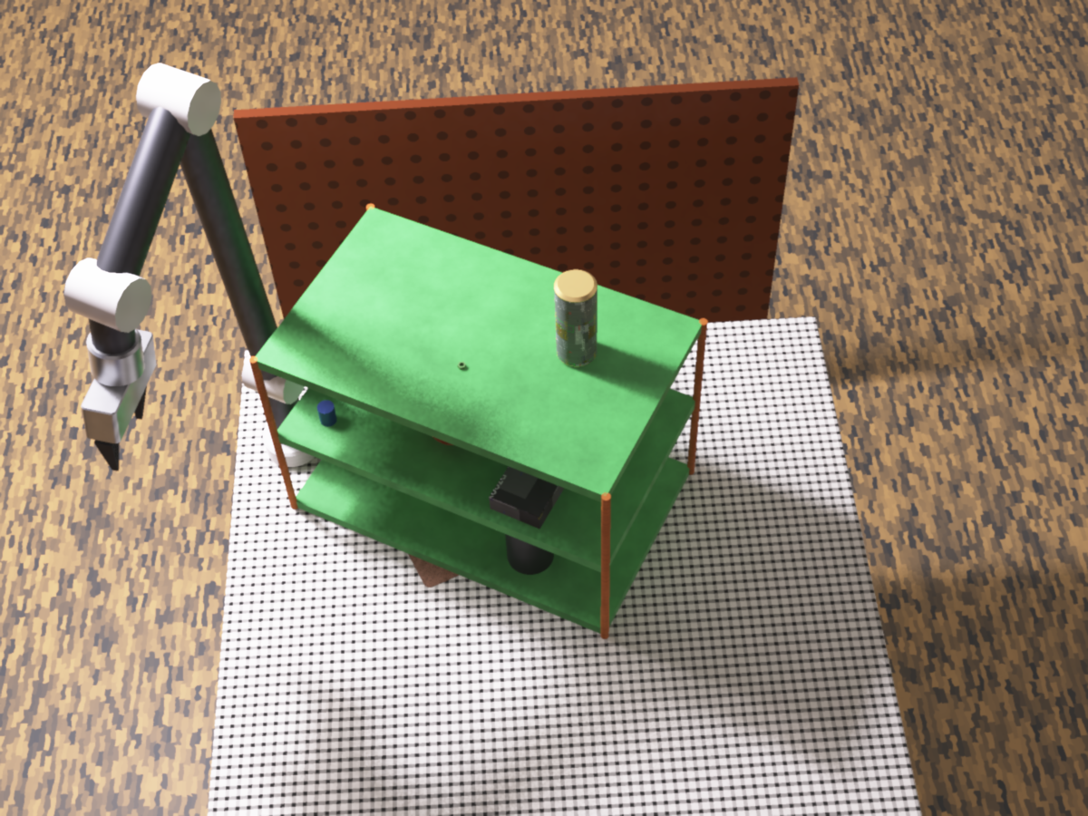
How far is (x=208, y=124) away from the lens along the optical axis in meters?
1.76

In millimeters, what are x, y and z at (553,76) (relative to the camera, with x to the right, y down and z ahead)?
(24, -830, 3846)

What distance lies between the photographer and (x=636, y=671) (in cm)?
209.7

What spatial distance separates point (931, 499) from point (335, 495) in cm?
133.8

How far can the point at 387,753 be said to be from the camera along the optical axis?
6.674 ft

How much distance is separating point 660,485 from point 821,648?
0.34m

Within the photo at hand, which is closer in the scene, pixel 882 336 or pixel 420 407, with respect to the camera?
pixel 420 407

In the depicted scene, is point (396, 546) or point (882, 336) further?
point (882, 336)

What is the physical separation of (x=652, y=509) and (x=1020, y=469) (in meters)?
1.17

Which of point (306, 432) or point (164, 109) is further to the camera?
point (306, 432)

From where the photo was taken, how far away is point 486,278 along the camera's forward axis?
2.07 m

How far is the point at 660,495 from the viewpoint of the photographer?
2249 millimetres

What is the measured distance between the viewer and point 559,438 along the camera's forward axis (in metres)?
1.91

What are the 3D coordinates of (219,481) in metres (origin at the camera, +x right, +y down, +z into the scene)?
(-0.660, 0.150, 3.126)

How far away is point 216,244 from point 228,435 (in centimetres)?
131.8

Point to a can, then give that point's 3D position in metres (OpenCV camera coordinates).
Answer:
[576,317], at (0.040, -0.111, 1.895)

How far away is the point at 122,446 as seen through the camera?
3.19m

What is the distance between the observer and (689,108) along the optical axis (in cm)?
257.5
